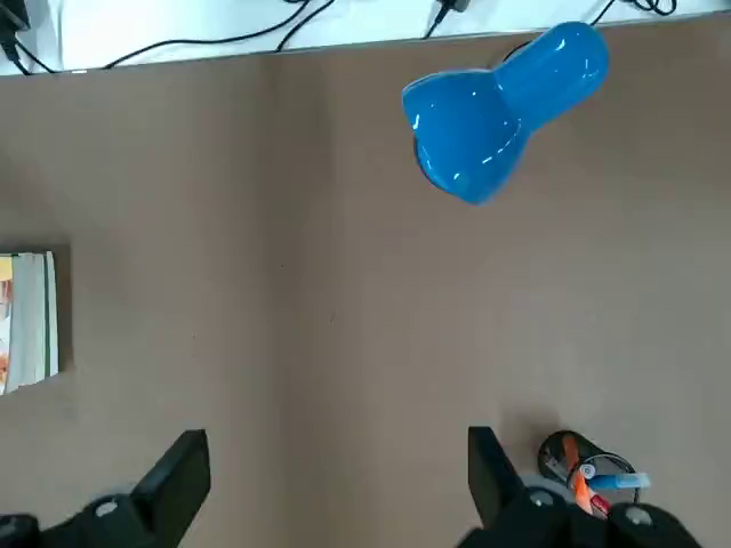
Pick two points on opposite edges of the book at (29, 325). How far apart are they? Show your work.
Real size ≈ 16.8 cm
Opposite edges: (29, 252), (29, 384)
Size in the image = 384 − 252 = 132 px
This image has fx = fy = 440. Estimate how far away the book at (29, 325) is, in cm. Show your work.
Depth = focal length × real size ÷ size in the image = 440 × 16.8 ÷ 132 = 56.0 cm
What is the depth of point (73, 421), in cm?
60.5
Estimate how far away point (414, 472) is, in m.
0.62
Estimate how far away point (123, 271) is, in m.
0.61
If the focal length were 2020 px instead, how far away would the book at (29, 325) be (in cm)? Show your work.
Depth = focal length × real size ÷ size in the image = 2020 × 16.8 ÷ 132 = 257.1 cm
